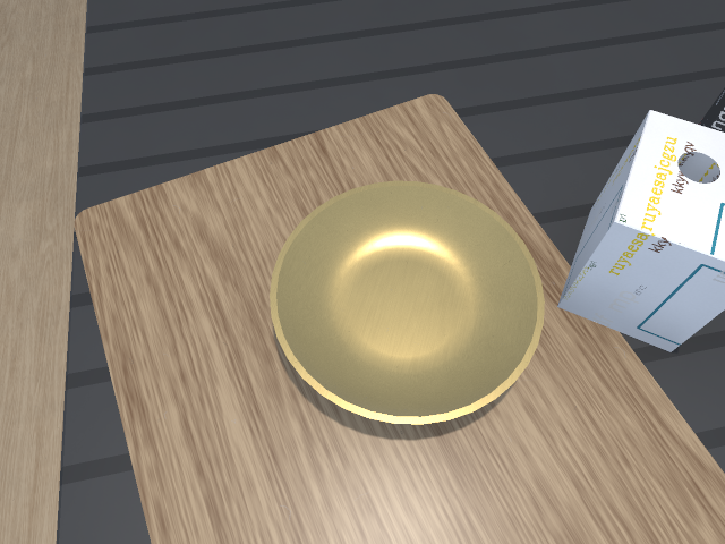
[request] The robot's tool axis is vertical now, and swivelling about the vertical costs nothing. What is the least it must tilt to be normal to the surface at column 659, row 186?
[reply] About 0 deg
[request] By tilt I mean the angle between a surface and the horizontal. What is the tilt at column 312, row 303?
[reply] About 33 deg
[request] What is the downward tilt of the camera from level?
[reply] About 60 deg
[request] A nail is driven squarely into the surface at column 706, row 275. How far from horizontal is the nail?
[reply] About 0 deg
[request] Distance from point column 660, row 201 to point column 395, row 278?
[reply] About 5 inches
